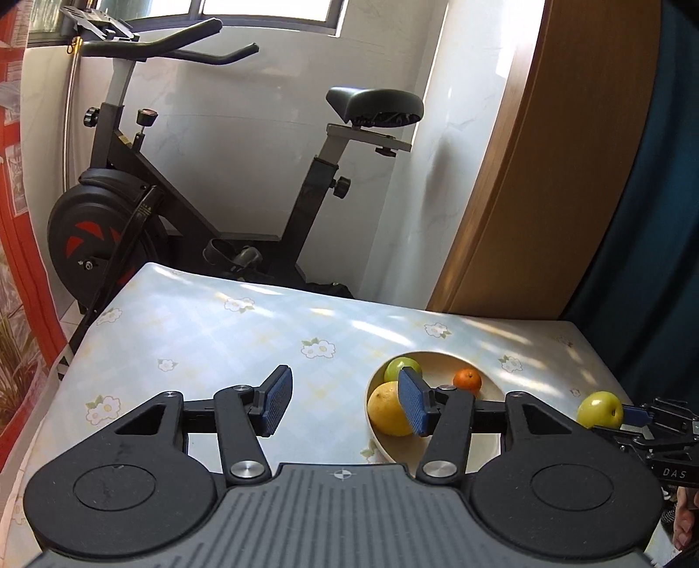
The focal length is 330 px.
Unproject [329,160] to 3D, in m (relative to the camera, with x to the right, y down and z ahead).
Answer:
(-0.035, -0.317, 0.715)

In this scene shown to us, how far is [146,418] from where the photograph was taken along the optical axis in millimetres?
77

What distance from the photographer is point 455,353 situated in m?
0.471

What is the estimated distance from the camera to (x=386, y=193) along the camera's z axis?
3.478 feet

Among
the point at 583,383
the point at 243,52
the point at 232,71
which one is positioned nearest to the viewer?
the point at 583,383

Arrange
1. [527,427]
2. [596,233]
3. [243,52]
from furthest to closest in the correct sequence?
[243,52] > [596,233] > [527,427]

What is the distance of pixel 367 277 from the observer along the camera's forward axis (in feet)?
3.927

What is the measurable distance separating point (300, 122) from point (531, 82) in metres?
0.719

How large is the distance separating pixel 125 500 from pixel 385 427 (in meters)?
0.294

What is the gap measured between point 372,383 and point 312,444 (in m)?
0.097

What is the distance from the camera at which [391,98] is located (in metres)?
0.542

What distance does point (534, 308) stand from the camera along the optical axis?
0.611 meters

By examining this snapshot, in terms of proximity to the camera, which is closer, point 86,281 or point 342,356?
point 342,356

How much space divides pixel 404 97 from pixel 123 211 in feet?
2.389

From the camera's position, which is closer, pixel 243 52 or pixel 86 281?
pixel 243 52

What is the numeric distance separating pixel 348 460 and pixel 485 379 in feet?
0.713

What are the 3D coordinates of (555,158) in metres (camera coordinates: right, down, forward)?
(0.343, -0.224, 0.417)

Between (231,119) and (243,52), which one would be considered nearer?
(243,52)

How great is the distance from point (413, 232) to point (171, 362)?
64.3cm

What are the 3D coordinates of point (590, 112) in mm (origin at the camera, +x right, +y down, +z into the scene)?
(409, -306, 362)

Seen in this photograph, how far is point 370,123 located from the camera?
0.663m

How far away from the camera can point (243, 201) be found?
1025mm

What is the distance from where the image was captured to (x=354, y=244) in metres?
1.158
